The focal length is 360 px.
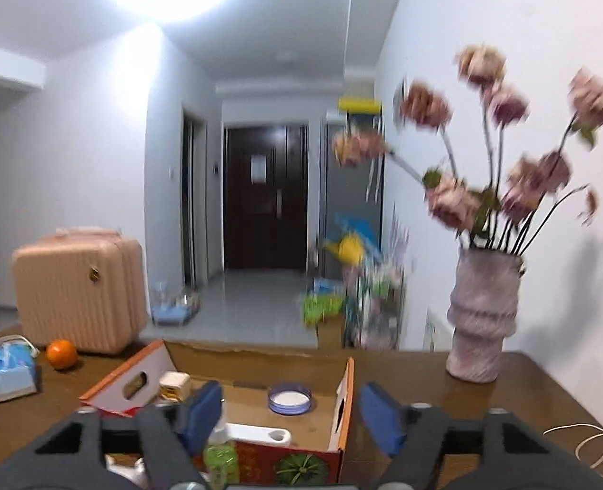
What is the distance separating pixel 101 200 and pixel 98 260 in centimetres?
260.6

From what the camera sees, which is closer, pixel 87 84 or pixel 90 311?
pixel 90 311

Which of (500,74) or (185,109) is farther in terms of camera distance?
(185,109)

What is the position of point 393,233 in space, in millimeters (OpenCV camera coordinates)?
(683, -96, 2600)

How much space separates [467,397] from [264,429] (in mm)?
355

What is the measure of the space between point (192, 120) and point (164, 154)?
3.238 ft

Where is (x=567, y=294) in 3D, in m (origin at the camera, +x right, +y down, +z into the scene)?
(0.539, 0.075, 0.565)

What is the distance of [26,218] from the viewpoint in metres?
2.82

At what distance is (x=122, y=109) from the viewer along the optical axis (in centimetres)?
268.0

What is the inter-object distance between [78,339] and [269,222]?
4.41 m

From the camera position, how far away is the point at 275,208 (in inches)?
196.09

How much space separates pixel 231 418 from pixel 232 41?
12.218 feet

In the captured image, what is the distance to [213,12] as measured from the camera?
2.57 metres

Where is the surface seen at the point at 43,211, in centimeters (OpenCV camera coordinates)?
(-251.2, -43.9, 280.9)

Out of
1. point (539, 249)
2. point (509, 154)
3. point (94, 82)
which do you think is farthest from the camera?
point (94, 82)

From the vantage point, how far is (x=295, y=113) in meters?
4.79

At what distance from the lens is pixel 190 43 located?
3148mm

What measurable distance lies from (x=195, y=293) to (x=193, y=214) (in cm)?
97.9

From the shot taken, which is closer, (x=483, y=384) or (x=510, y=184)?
(x=510, y=184)

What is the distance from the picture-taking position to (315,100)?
15.510 ft

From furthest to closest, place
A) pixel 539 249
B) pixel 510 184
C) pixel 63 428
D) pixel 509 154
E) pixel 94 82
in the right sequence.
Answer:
pixel 94 82 → pixel 509 154 → pixel 539 249 → pixel 510 184 → pixel 63 428

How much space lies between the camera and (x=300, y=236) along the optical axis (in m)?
5.00

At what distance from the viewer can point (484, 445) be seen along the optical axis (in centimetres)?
6.8
